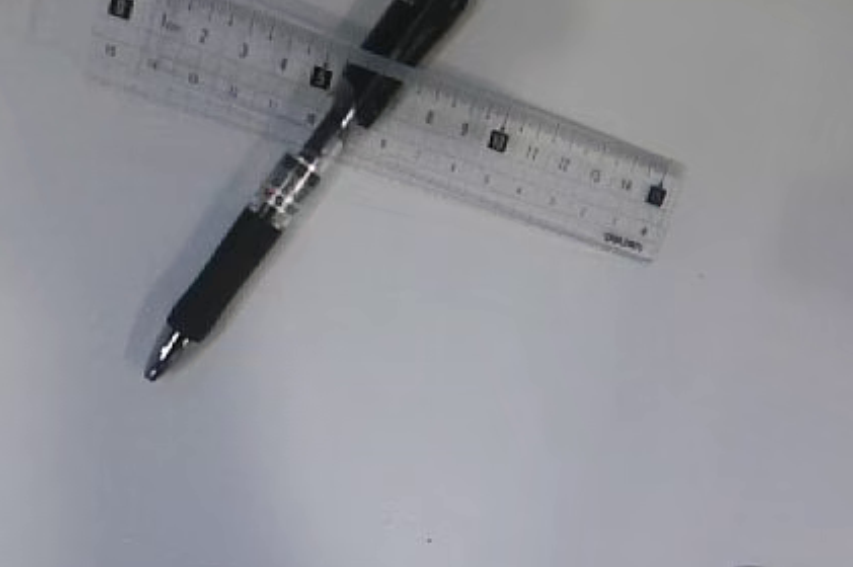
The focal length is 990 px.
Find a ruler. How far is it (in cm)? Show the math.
Position in the image: (203, 47)
Endpoints: (91, 10), (674, 204)
Size in the image = √((674 − 91)² + (204 − 10)²) = 614 px
Real size ≈ 16.1 cm
Distance = focal length × real size / size in the image = 990 × 16.1 / 614 = 26.0 cm
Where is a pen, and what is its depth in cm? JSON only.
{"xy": [428, 7], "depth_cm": 26.1}
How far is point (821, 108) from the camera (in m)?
0.290
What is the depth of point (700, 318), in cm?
29.8
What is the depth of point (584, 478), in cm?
30.2
